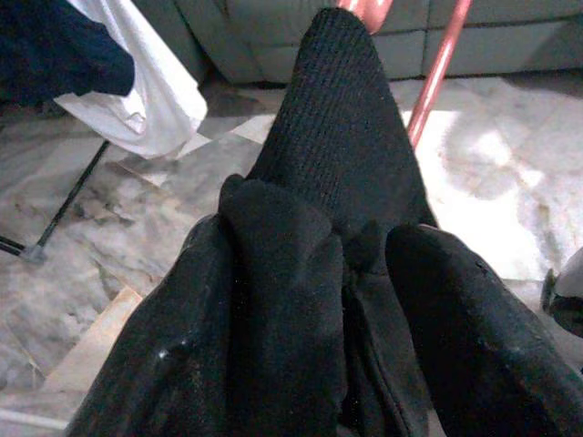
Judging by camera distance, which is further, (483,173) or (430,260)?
(483,173)

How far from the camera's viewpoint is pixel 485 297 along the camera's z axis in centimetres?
6.4

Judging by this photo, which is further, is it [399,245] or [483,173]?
[483,173]

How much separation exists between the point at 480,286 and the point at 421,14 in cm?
107.2

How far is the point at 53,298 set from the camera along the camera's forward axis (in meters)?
1.069

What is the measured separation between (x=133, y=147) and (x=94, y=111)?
16.3cm

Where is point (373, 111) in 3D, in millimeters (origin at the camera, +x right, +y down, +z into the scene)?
(21, -28, 98)

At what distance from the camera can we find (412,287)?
0.087 m

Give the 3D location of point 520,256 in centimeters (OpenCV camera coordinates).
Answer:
(52.9, 8.9, 85.9)

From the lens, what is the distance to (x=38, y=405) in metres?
0.915

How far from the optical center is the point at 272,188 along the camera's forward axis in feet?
0.295

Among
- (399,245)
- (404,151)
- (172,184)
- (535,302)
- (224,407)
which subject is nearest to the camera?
(224,407)

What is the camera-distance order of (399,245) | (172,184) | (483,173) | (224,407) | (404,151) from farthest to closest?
1. (172,184)
2. (483,173)
3. (404,151)
4. (399,245)
5. (224,407)

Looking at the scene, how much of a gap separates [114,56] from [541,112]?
111.4 cm

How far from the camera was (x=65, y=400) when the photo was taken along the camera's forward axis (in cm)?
90.6

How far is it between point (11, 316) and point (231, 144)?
2.722 feet

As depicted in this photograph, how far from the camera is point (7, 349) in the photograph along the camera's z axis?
3.337ft

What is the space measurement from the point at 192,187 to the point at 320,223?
1.126m

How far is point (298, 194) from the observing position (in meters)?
0.092

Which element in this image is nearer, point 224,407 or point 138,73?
point 224,407

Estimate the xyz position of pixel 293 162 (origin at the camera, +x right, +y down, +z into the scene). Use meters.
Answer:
(0.000, -0.014, 0.092)

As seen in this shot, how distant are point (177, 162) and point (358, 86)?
4.031 feet

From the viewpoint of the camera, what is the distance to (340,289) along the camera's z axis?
8.9cm
